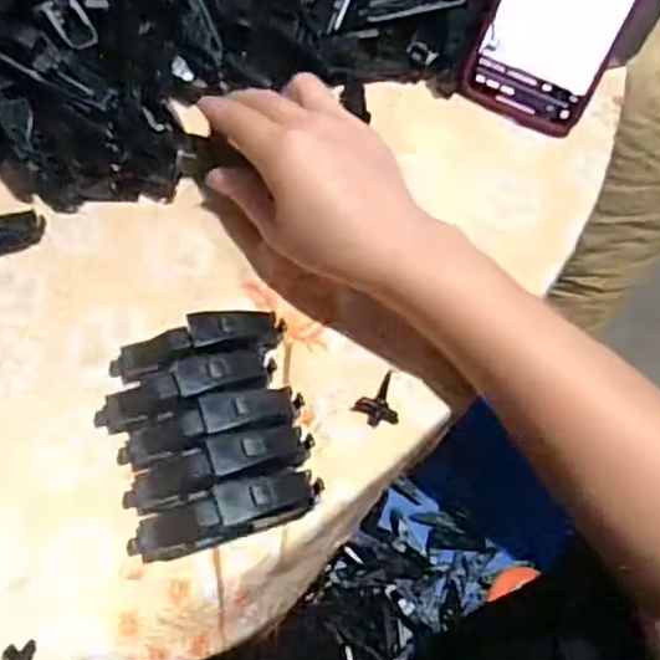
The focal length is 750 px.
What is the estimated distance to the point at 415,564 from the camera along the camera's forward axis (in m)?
1.06

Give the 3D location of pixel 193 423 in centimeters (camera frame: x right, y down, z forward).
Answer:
(-6.0, 4.1, 32.3)

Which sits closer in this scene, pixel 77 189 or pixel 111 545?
pixel 111 545

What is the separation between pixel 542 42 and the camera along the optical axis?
1.468 ft

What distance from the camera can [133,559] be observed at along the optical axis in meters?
0.31

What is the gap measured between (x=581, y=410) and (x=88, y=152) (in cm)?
27.8

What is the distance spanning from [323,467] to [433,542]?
2.627 ft

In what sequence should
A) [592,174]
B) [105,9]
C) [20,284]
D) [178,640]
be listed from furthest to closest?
[592,174] > [105,9] > [20,284] > [178,640]

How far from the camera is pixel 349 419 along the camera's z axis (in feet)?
1.16

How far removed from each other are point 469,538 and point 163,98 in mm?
853

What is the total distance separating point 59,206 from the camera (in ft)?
1.29

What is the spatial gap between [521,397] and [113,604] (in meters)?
0.20

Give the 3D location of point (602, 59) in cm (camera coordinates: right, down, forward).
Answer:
(15.6, -15.6, 43.8)

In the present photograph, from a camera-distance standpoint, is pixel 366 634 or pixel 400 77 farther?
pixel 366 634

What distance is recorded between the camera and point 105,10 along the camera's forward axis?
41.1 centimetres

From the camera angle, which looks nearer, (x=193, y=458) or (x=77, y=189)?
(x=193, y=458)

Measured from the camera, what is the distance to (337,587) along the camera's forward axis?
1011 mm

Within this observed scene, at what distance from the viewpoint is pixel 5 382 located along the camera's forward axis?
13.50 inches

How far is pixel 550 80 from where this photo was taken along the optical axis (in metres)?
0.45

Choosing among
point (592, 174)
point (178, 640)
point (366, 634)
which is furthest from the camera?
point (366, 634)

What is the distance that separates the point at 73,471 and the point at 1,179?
17.5 centimetres

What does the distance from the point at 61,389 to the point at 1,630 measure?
10.6cm

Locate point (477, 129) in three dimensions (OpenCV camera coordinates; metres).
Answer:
(0.089, -0.122, 0.458)
